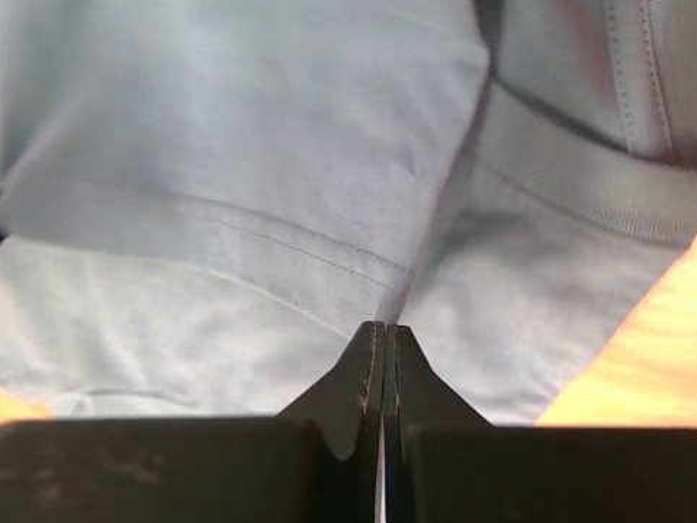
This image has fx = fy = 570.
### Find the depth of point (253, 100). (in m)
About 0.191 meters.

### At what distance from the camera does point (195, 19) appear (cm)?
18.6 centimeters or so.

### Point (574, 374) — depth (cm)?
Approximately 18.4 centimeters.

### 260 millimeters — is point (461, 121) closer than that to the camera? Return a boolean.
True

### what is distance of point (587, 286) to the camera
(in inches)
About 6.6 inches.

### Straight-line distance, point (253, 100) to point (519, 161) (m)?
Roughly 0.089 meters.

